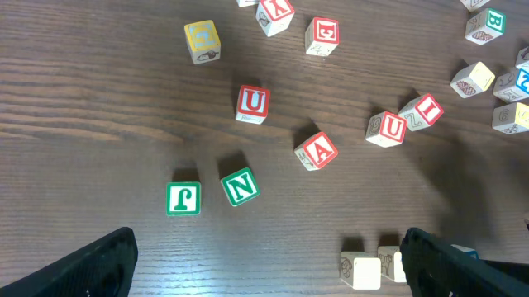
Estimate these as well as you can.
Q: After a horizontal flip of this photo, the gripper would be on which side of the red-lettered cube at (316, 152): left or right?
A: right
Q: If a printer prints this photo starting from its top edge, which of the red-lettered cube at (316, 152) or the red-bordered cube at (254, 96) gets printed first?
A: the red-bordered cube
